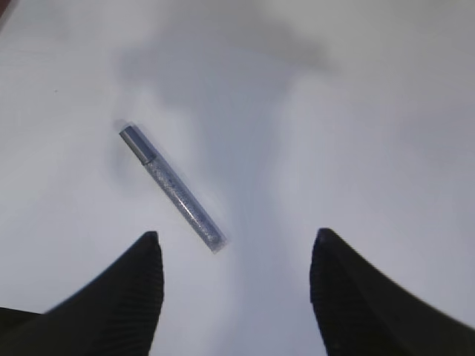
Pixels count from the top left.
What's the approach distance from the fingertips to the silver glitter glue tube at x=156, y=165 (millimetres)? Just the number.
173
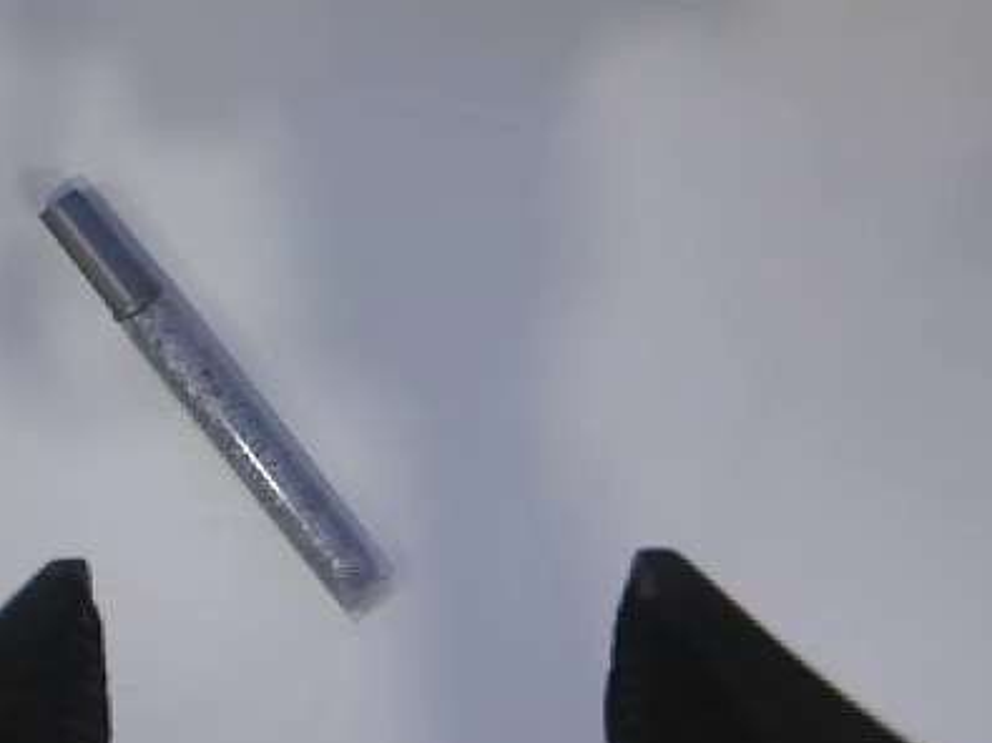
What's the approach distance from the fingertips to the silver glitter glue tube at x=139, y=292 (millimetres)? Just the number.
176
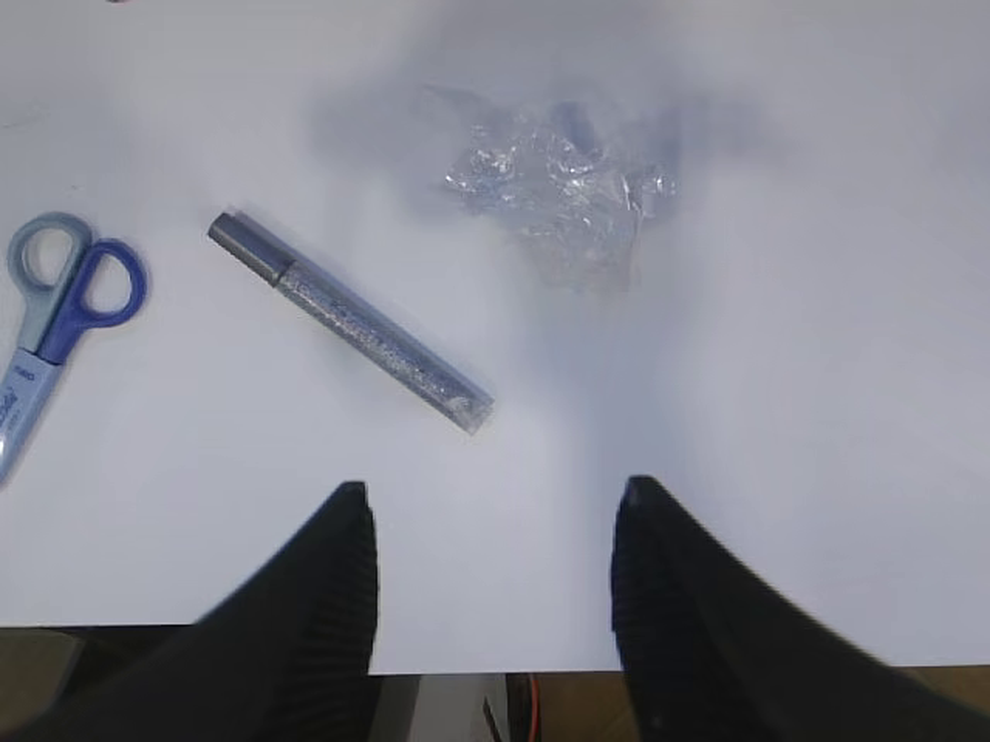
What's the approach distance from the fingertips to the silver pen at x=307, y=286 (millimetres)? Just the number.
181
